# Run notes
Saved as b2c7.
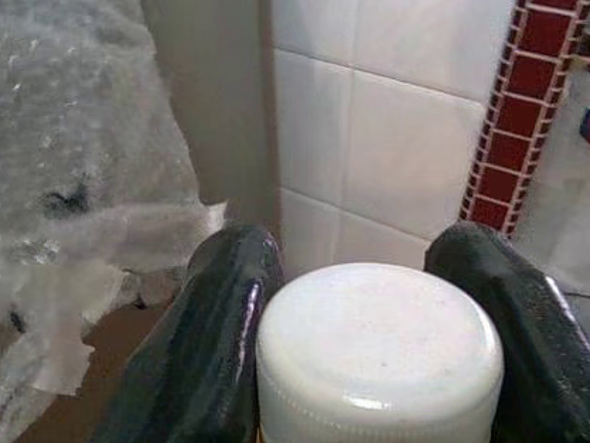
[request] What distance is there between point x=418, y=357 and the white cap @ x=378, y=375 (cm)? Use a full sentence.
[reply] From point x=418, y=357 to the white cap @ x=378, y=375 it is 0.5 cm.
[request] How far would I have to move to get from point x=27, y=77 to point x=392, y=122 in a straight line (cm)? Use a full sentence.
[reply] Between point x=27, y=77 and point x=392, y=122, the distance is 49.4 cm.
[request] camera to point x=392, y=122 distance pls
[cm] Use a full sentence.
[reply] In camera coordinates, point x=392, y=122 has a depth of 70.9 cm.
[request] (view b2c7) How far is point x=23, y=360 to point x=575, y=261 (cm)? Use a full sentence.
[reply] distance from point x=23, y=360 to point x=575, y=261 is roughly 100.2 cm
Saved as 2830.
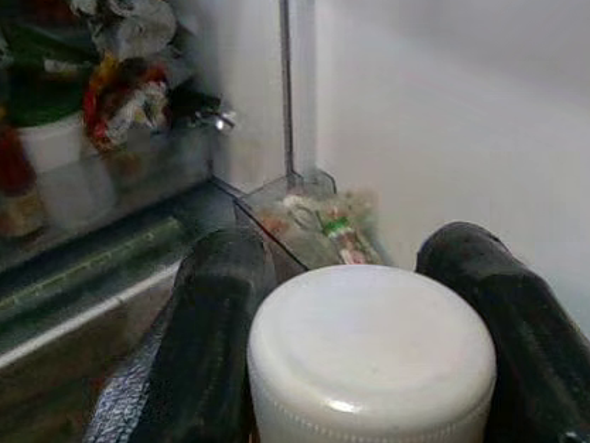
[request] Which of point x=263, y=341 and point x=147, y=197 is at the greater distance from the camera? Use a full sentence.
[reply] In terms of distance to the camera, between point x=263, y=341 and point x=147, y=197 the larger belongs to point x=147, y=197.
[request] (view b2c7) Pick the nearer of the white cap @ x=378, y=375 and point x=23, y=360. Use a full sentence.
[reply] Of the white cap @ x=378, y=375 and point x=23, y=360, the lower depth value goes to the white cap @ x=378, y=375.
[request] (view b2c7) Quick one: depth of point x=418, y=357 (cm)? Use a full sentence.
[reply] The camera's distance to point x=418, y=357 comes out to 6.3 cm.
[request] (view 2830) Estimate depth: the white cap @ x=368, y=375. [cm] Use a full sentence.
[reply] Looking through the camera, the white cap @ x=368, y=375 is about 6.1 cm away.
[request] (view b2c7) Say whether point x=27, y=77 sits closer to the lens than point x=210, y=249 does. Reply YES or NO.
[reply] NO.
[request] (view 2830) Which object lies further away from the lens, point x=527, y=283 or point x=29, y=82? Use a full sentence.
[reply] Between point x=527, y=283 and point x=29, y=82, the object deeper in the scene is point x=29, y=82.
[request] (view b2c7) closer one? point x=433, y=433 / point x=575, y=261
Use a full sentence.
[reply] Of point x=433, y=433 and point x=575, y=261, the lower depth value goes to point x=433, y=433.
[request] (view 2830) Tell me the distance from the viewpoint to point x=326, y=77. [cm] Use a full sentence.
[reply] The camera sees point x=326, y=77 at a depth of 56.3 cm.
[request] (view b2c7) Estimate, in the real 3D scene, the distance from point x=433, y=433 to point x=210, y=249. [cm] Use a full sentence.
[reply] The distance from point x=433, y=433 to point x=210, y=249 is 4.0 cm.
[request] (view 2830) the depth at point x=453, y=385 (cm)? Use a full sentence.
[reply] In camera coordinates, point x=453, y=385 has a depth of 6.1 cm.
